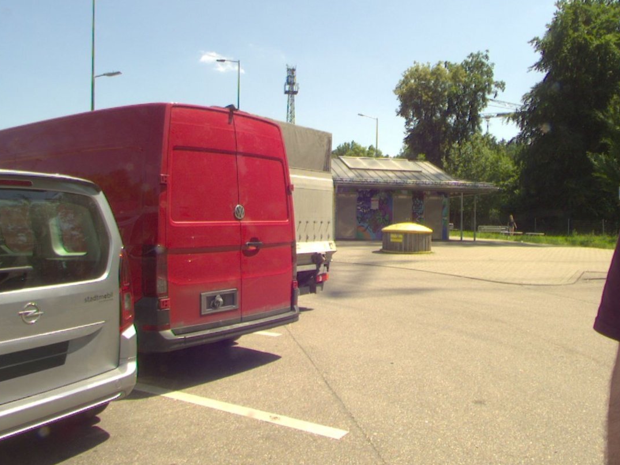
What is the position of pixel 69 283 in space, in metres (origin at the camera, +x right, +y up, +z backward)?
(-1.51, -0.31, -3.64)

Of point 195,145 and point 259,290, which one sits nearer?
point 195,145

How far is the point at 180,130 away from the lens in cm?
511

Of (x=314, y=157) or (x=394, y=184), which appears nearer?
(x=314, y=157)

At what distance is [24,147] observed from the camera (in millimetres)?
6485

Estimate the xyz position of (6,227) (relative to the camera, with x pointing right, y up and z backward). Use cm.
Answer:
(-173, 3, -331)

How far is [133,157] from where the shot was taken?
17.0 ft

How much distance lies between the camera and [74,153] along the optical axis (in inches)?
229

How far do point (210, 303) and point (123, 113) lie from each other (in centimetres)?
189

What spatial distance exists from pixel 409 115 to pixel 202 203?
61.2 m

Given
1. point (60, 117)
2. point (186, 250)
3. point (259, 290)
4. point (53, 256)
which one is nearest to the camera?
point (53, 256)

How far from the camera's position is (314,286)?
30.6ft

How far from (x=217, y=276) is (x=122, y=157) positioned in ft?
4.49

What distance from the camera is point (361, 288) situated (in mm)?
12318

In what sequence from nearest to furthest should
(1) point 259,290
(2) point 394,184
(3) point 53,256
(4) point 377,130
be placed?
(3) point 53,256
(1) point 259,290
(2) point 394,184
(4) point 377,130

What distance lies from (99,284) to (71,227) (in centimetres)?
42

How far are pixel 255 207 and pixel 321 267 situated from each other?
145 inches

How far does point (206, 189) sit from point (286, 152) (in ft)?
4.17

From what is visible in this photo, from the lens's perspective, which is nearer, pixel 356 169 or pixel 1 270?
pixel 1 270

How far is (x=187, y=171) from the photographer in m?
5.10

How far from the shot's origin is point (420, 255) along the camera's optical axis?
20208 mm

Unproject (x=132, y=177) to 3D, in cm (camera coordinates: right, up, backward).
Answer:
(-160, 48, -518)

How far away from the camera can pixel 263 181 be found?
586 cm
